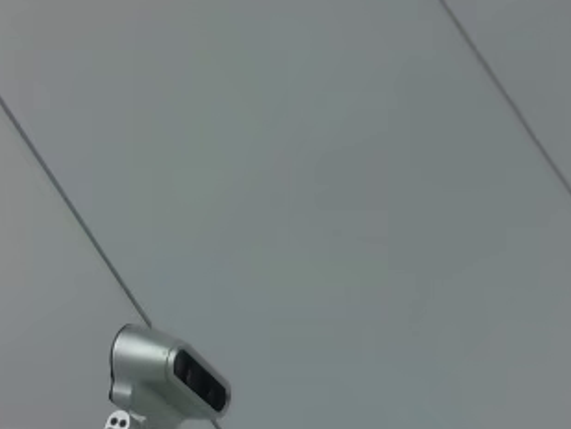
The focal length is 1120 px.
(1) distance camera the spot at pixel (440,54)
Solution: 98.1 cm.
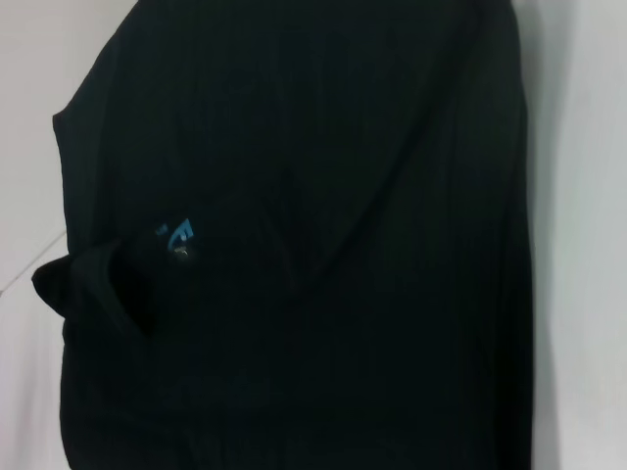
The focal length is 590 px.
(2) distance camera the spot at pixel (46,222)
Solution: 64.7 cm.
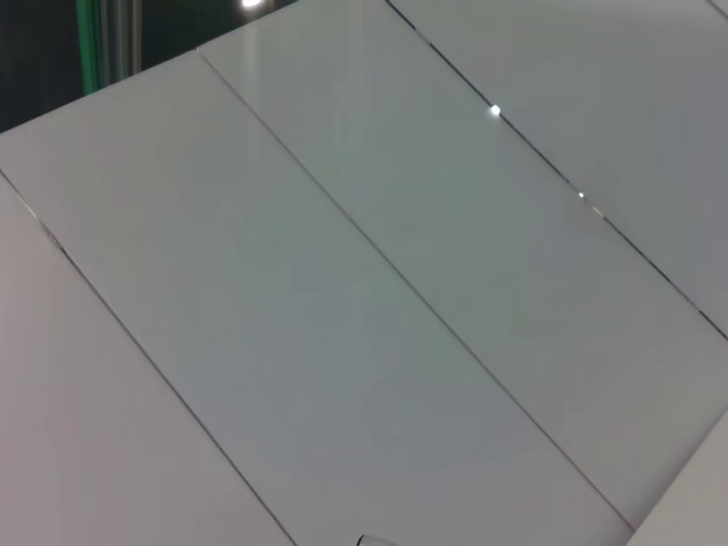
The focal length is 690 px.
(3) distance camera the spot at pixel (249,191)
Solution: 105.4 cm.
